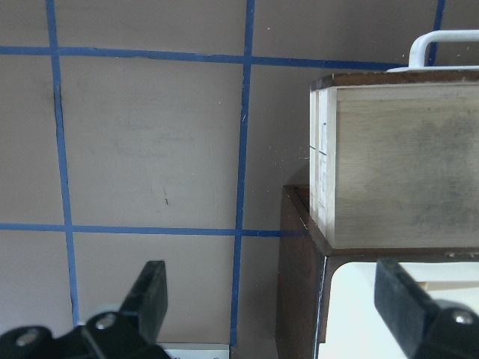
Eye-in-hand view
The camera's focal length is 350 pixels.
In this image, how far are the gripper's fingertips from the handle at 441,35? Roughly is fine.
It's 26 cm.
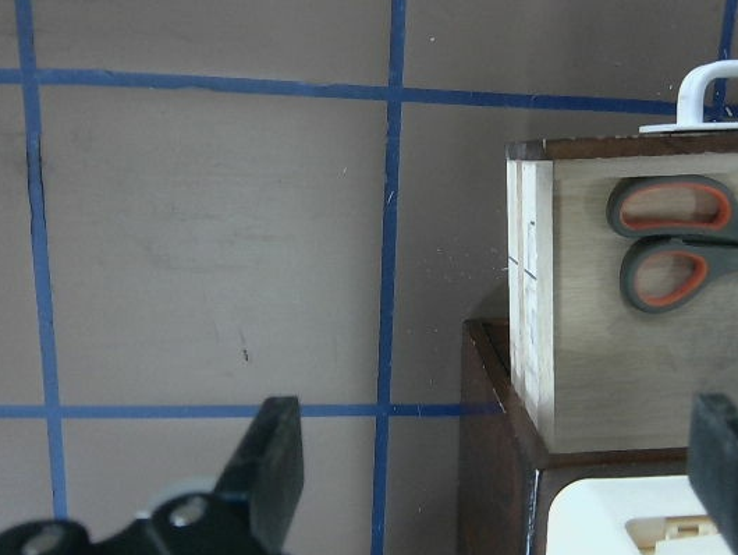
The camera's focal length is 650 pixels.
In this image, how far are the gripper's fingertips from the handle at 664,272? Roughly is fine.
It's 24 cm.
